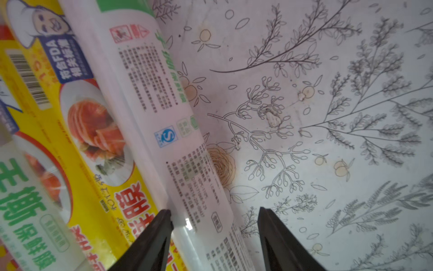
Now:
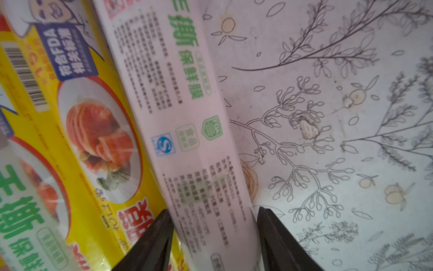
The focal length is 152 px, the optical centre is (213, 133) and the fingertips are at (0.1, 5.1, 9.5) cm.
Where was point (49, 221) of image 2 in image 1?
[51, 208]
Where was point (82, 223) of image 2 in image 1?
[83, 207]
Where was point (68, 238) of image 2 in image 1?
[70, 221]
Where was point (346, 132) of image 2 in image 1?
[302, 120]
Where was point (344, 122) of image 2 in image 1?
[300, 112]
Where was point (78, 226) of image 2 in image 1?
[79, 210]
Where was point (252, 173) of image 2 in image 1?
[230, 158]
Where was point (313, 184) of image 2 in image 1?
[280, 164]
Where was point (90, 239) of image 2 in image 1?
[91, 222]
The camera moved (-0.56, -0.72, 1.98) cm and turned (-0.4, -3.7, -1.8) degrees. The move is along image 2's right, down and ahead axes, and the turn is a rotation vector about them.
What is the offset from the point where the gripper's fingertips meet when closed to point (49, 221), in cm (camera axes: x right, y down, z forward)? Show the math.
Match in image 1: (51, 208)
Lens distortion: small
Without the rotation = (51, 208) rotated by (0.4, 3.7, 1.8) degrees = (69, 197)
Disparity in y = 197 - 221 = -24 px
Pixels from centre = 197 - 133 = 64 px
Depth = (focal length * move down - pixels from centre * move ahead) / disparity = (152 * (-0.72) - 64 * 1.98) / (-24) = (-109.44 - 126.72) / (-24) = -236.16 / (-24) = 9.8 cm
Right of the camera ≈ -10.6 cm
Down from the camera ≈ 5.3 cm
Offset = (right, down, depth) - fingertips = (-10.6, 5.3, 9.8) - (0.1, 5.1, 9.5) = (-10.7, 0.2, 0.3) cm
Between the fingers? no
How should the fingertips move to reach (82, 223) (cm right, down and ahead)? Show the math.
Match in image 1: (83, 207)
Lens distortion: small
Without the rotation = (83, 207) rotated by (0.4, 3.7, 1.8) degrees = (97, 198)
Disparity in y = 198 - 223 = -25 px
Pixels from centre = 198 - 133 = 65 px
Depth = (focal length * move down - pixels from centre * move ahead) / disparity = (152 * (-0.72) - 65 * 1.98) / (-25) = (-109.44 - 128.7) / (-25) = -238.14 / (-25) = 9.5 cm
Right of the camera ≈ -8.2 cm
Down from the camera ≈ 5.3 cm
Offset = (right, down, depth) - fingertips = (-8.2, 5.3, 9.5) - (0.1, 5.1, 9.5) = (-8.3, 0.2, 0.0) cm
Between the fingers? no
